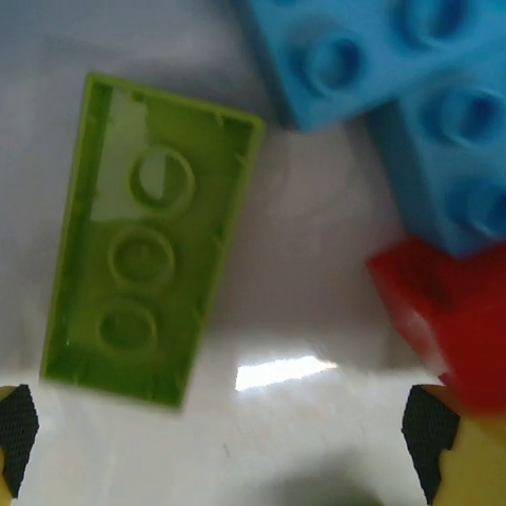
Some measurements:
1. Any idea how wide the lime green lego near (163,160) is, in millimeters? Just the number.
32
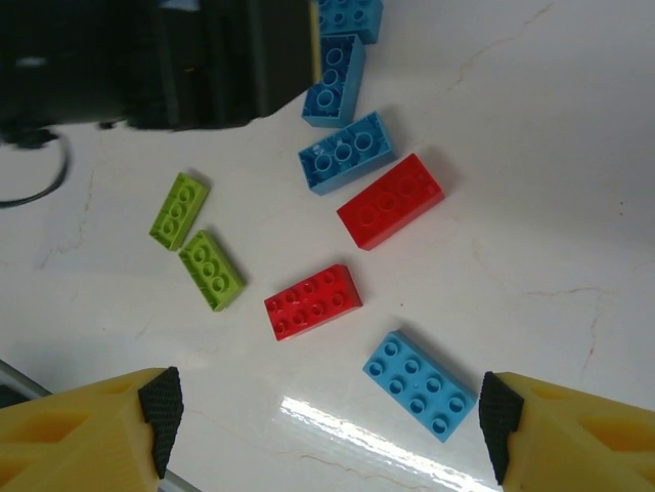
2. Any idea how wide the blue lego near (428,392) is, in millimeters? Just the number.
33
